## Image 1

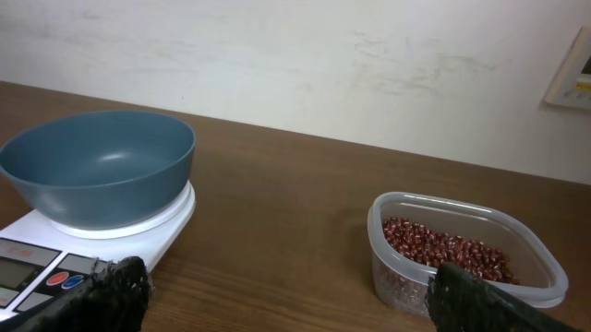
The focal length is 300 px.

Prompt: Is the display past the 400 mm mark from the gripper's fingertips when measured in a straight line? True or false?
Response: False.

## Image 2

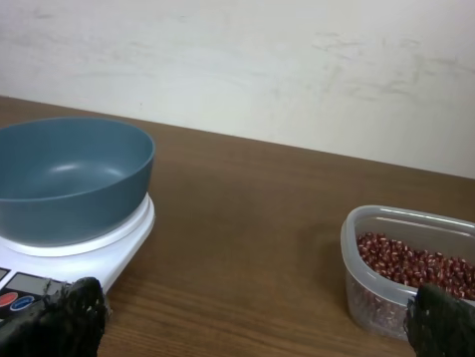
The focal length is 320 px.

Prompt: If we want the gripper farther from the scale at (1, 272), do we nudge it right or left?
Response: right

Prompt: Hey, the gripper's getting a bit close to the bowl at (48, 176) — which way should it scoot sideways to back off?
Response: right

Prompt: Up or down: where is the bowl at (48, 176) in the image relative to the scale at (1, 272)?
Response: up

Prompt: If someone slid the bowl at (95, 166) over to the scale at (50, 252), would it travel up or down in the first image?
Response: down

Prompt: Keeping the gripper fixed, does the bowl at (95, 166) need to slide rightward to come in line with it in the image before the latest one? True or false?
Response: True.

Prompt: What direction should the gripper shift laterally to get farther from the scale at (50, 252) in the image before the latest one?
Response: right

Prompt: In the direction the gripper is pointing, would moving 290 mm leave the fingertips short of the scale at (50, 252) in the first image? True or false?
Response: False.

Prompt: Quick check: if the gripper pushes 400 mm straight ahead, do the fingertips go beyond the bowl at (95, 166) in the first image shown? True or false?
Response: True.

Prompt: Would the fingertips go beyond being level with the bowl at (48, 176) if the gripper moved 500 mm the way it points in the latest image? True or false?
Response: True.

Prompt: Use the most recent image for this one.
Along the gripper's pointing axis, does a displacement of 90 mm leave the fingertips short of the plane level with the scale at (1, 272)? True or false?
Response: True.

